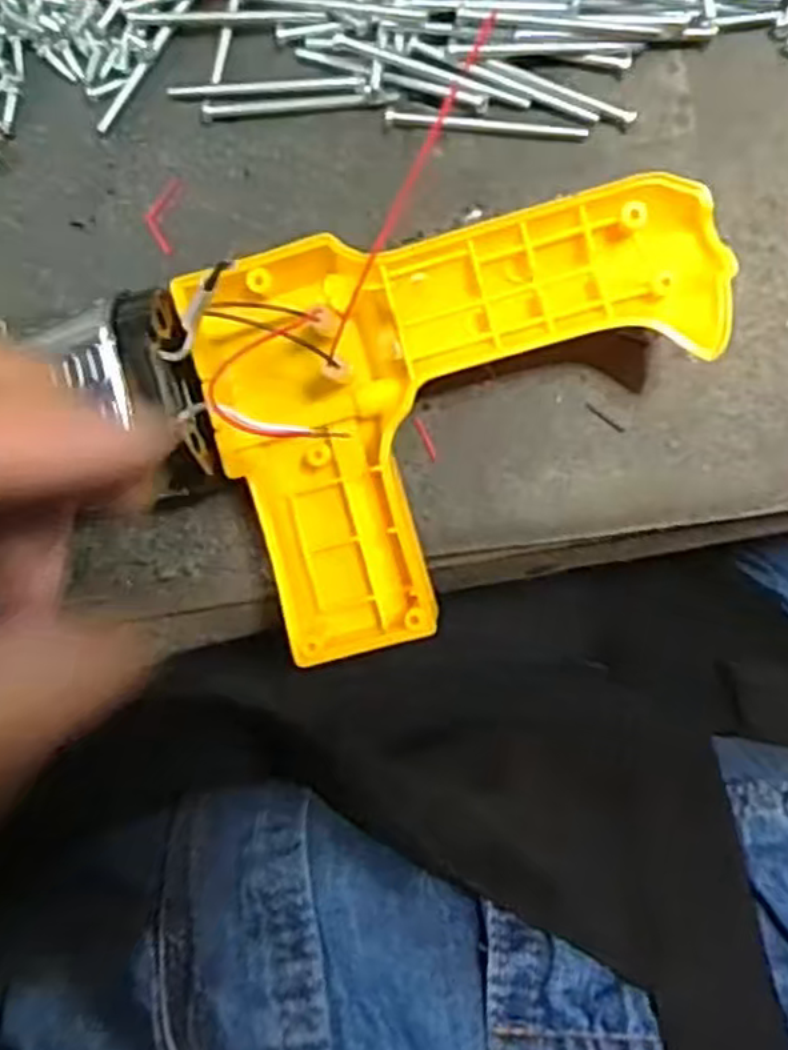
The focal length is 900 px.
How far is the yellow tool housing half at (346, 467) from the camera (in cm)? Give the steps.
Edges: (210, 425), (738, 264)
True span ≈ 16.4 cm
Apparent span = √((738 - 210)² + (425 - 264)²) = 552 px
Depth = focal length · true span / apparent span = 900 · 16.4 / 552 = 26.7 cm
